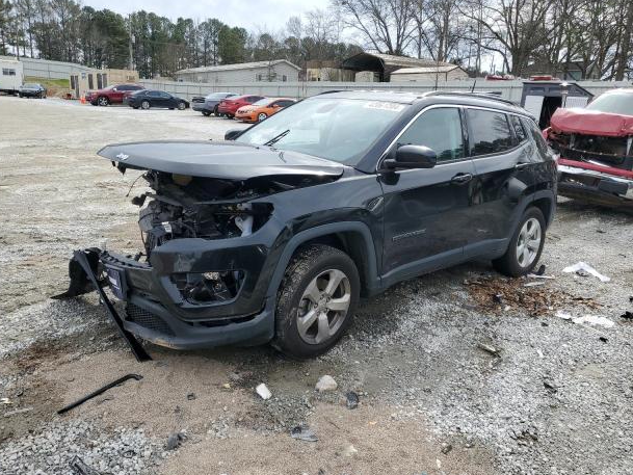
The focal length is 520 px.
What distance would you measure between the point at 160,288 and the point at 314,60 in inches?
2624

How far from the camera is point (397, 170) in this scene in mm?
3786

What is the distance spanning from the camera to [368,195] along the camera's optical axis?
3570mm

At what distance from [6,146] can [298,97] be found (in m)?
26.6

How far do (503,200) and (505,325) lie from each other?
1.22 metres

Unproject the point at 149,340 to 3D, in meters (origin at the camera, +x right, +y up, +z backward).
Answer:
(-1.03, -0.63, -3.17)

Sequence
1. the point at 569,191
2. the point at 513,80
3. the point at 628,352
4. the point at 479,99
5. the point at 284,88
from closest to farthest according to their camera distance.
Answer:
the point at 628,352 < the point at 479,99 < the point at 569,191 < the point at 513,80 < the point at 284,88

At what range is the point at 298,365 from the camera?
348 cm

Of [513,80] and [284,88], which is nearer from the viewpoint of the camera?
[513,80]

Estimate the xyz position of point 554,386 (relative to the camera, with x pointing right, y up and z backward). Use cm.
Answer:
(160, -100, -346)

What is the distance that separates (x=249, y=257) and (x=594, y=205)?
8422 millimetres

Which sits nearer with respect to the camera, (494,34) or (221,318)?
(221,318)

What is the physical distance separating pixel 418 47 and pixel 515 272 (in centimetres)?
6296

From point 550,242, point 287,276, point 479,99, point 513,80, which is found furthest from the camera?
point 513,80

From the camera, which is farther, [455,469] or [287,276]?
[287,276]

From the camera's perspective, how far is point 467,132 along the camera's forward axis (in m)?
4.55

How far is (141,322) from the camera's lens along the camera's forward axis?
330 cm

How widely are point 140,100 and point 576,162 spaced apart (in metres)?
33.4

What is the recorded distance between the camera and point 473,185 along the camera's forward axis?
4.46m

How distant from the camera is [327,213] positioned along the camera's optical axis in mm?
3307

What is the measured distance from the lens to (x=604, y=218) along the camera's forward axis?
8431mm

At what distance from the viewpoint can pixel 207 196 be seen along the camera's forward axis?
10.9ft

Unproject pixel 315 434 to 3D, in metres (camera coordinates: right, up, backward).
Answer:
(-0.01, -1.08, -2.83)
